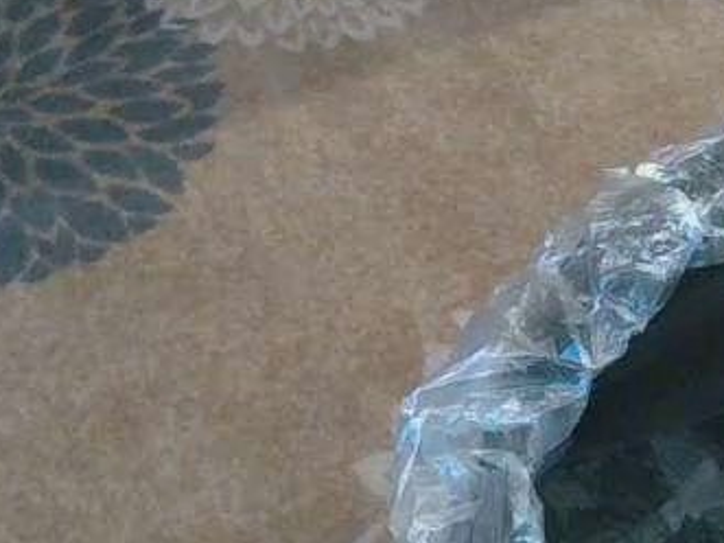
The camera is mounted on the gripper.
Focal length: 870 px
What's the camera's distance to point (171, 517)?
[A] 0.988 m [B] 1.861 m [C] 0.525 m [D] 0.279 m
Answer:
C
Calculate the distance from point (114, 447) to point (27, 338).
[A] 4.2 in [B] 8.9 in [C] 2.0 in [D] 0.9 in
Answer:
A
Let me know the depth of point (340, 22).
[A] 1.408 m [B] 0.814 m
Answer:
B
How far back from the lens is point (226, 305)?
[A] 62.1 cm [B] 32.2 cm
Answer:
A
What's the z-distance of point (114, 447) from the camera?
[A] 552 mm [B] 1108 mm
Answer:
A
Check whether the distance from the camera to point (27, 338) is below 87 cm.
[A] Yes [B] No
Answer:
A
